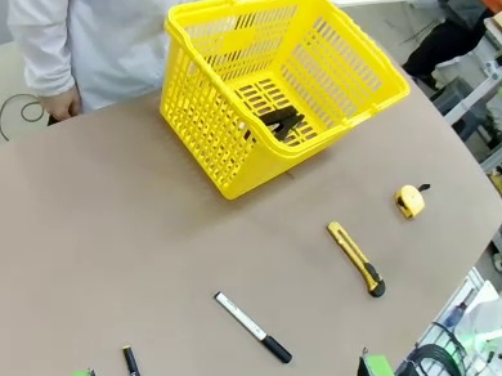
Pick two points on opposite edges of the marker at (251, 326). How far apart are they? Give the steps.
True size ≈ 13.9 cm
Edge pixels: (215, 294), (290, 361)
Size in the image = √((290 - 215)² + (361 - 294)²) = 101 px
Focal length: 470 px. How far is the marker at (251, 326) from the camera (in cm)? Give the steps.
Distance from the camera = focal length · true size / size in the image = 470 · 13.9 / 101 = 64.7 cm
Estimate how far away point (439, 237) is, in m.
0.836
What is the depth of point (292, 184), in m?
0.757
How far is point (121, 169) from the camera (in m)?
0.658
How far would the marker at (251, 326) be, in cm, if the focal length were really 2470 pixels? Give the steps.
Distance from the camera = focal length · true size / size in the image = 2470 · 13.9 / 101 = 339.9 cm
